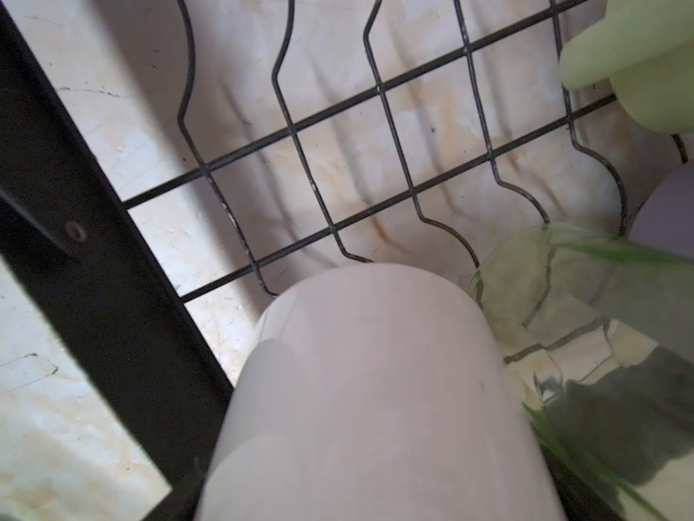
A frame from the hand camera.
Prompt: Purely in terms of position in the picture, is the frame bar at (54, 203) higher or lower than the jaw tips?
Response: higher

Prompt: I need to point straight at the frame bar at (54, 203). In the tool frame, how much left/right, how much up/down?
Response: left by 0.089 m, then up by 0.067 m

